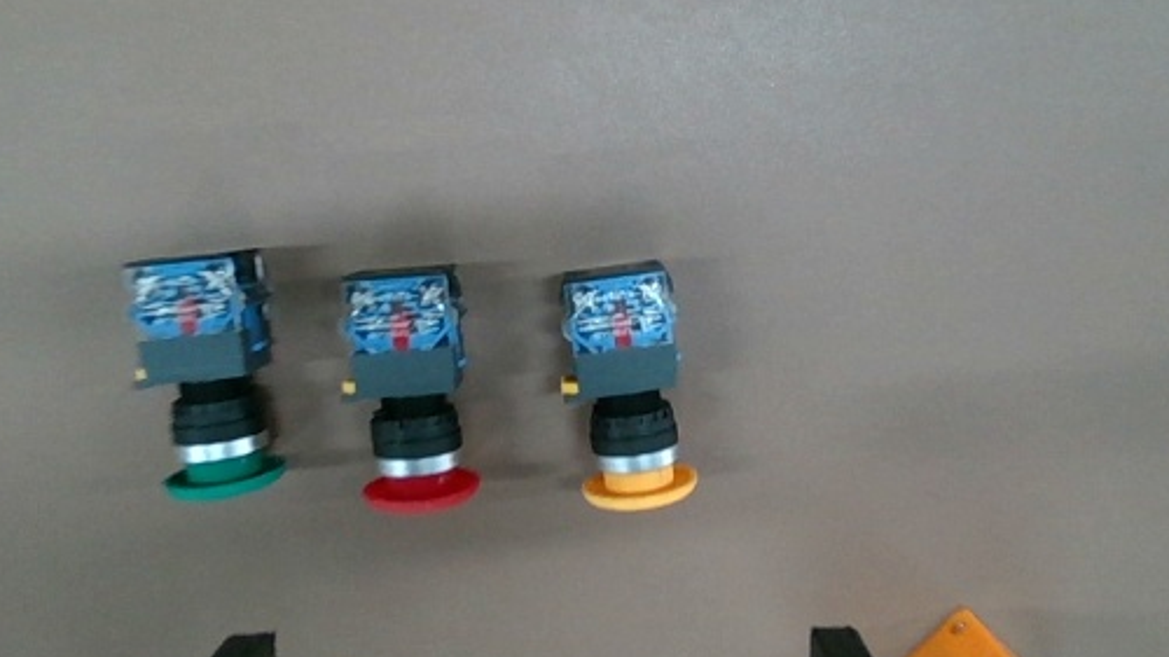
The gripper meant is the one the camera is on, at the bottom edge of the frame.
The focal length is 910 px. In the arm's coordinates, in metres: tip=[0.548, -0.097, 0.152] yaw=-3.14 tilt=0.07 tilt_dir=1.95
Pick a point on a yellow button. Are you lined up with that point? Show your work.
Yellow button: pixel (632, 391)
Spot straight below the gripper: (557, 405)
Error right in the image ≈ 0.025 m
Error up in the image ≈ 0.012 m
Image right, in the arm's axes = (cos(yaw), sin(yaw)) = (cos(-3.14), sin(-3.14)) = (-1.000, -0.002)
Image up, in the arm's axes = (-sin(yaw), cos(yaw)) = (0.002, -1.000)
Move = error right × image right + error up × image up = 0.025 × (-1.000, -0.002) + 0.012 × (0.002, -1.000) = (-0.025, -0.012) m
New position = tip + move = (0.548, -0.097) + (-0.025, -0.012) = (0.523, -0.109) m
Length of the move = √((-0.025)² + (-0.012)²) = 0.028 m
Lined up (within 0.02 m)? 0.028 ≥ 0.02, so no
